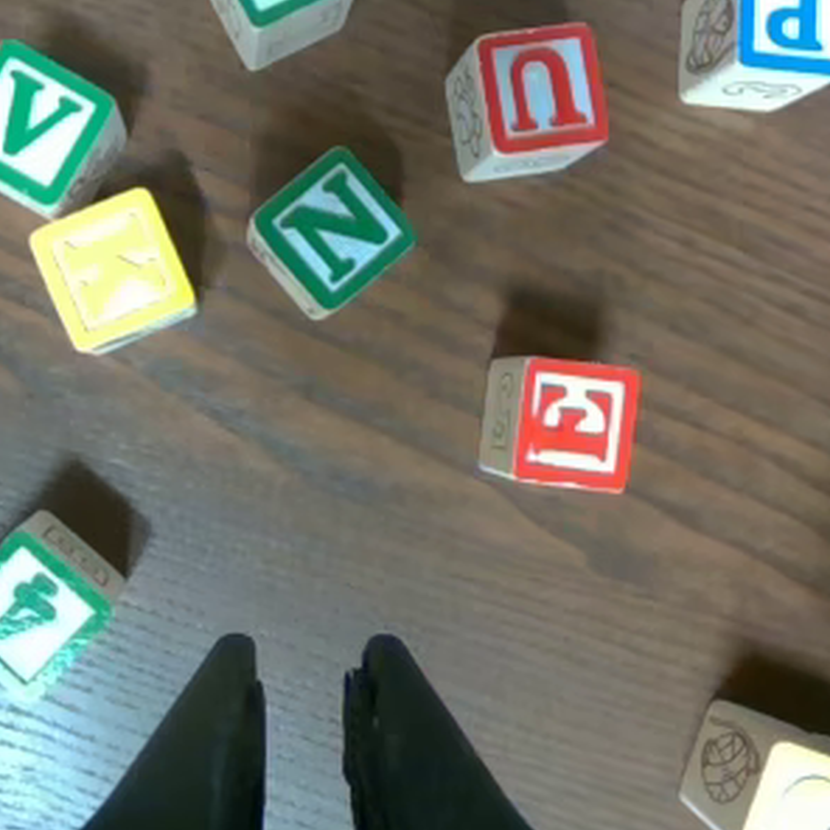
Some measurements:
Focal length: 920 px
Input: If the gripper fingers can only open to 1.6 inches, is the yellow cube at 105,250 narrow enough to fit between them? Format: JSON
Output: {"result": true}
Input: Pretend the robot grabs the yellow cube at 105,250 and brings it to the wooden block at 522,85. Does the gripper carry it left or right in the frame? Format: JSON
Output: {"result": "right"}
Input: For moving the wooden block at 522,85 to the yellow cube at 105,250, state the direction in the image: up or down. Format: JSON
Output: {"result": "down"}
